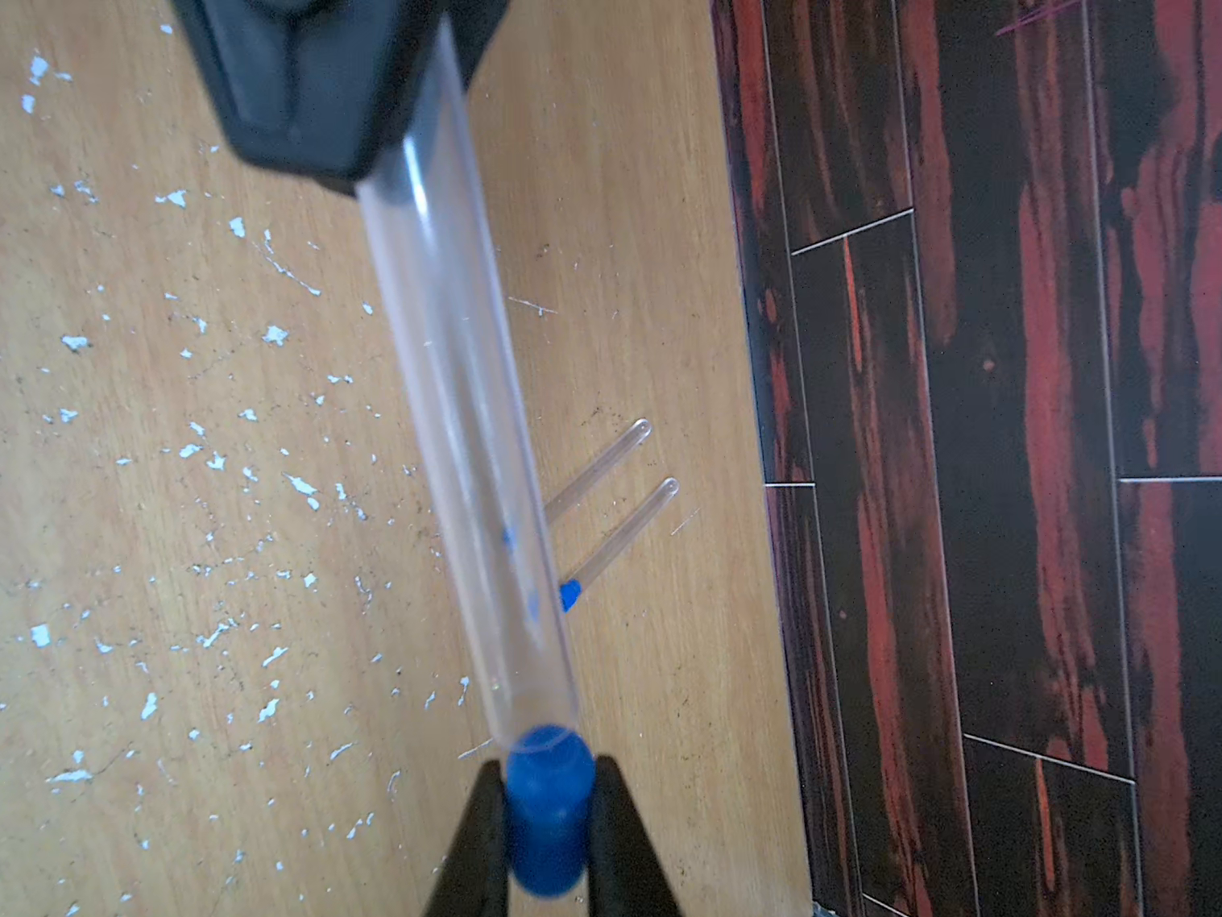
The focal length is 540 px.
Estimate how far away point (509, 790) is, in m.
0.083
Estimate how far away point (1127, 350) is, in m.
0.388
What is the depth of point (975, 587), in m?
0.480
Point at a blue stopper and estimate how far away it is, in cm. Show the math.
Position in the image: (551, 770)
Opposite edges: (507, 809), (588, 814)
Size in the image = sqrt((588 - 507)^2 + (814 - 809)^2) = 81 px
Physical size ≈ 1.2 cm
Distance = focal length * physical size / size in the image = 540 * 1.2 / 81 = 8.0 cm
